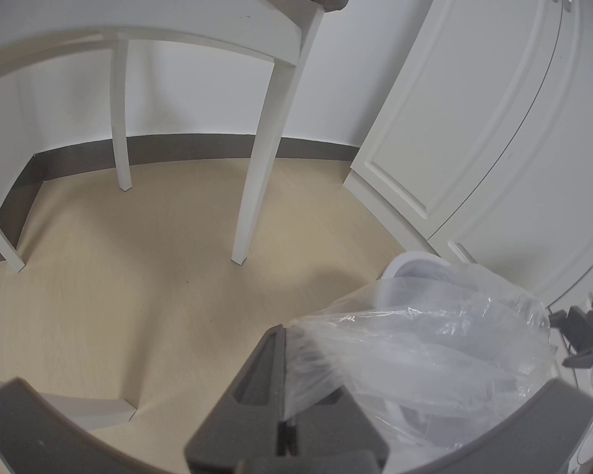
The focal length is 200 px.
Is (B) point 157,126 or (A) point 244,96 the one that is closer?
(B) point 157,126

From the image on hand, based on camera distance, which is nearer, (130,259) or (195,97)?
(130,259)

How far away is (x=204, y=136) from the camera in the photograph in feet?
1.77

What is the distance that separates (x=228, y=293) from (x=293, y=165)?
2.003ft

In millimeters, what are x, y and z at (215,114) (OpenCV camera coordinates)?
(-248, -378, 508)

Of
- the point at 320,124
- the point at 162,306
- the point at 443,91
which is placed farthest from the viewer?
the point at 320,124

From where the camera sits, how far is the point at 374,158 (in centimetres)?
65.3

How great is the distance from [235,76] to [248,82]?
0.05 metres

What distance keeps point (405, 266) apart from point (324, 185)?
605 millimetres

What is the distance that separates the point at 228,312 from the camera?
31.9cm

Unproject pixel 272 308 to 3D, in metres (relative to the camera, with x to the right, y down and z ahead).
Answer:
(-0.044, 0.135, 0.356)

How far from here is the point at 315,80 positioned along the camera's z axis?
57.8cm

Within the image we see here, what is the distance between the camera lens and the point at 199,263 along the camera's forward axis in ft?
1.17

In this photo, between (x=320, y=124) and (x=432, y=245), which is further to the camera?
(x=320, y=124)

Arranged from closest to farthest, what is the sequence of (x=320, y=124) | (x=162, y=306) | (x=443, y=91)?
1. (x=162, y=306)
2. (x=443, y=91)
3. (x=320, y=124)

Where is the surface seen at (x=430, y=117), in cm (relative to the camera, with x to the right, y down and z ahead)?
(40.9, -35.1, 45.9)

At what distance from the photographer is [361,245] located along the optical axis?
58.0 cm

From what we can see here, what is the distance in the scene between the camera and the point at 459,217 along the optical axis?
1.551 feet

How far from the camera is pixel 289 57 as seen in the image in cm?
13.2

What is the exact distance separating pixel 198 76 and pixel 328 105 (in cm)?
50.5

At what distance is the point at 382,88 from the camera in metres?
0.74

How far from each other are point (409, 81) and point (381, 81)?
32.0 cm

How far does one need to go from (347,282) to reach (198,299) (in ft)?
1.08
